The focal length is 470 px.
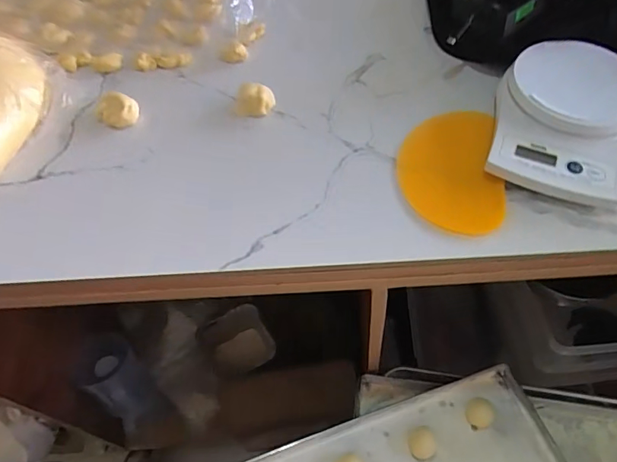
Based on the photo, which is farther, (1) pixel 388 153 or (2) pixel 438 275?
(1) pixel 388 153

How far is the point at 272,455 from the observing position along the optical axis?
560mm

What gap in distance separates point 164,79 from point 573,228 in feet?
1.51

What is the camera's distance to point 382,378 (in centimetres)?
63.5

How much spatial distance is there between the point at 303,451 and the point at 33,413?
0.50 metres

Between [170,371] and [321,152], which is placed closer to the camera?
[321,152]

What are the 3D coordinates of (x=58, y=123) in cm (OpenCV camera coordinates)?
(-26.5, -11.5, 52.6)

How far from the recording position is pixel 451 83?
20.51 inches

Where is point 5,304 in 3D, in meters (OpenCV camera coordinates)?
(-0.273, 0.066, 0.451)

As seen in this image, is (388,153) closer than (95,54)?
Yes

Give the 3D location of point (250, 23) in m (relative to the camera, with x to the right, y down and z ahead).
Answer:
(-0.068, -0.249, 0.569)

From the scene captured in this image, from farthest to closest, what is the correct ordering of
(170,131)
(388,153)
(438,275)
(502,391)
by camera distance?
(502,391) → (170,131) → (388,153) → (438,275)

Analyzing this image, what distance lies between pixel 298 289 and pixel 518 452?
365 millimetres

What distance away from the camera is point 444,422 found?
58.2 centimetres

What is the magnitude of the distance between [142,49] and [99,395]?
0.61 meters

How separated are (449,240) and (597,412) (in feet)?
1.36

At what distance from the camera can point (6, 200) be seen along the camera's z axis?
1.563 feet

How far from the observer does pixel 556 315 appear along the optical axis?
656mm

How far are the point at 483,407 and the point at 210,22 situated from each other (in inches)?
23.27

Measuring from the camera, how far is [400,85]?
518 mm

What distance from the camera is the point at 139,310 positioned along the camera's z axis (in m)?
0.92

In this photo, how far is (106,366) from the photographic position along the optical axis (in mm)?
921

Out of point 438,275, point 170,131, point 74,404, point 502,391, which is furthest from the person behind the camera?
point 74,404
